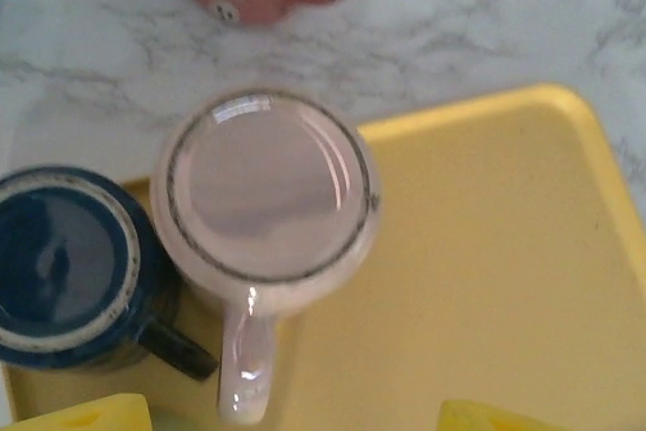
Prompt: If this photo were flipped top to bottom, which half would the part of the tray at x=510, y=289 appear in, right or left?
Response: right

Prompt: Does the tray at x=510, y=289 come after or before the image centre in a right-to-left scan?
Response: before

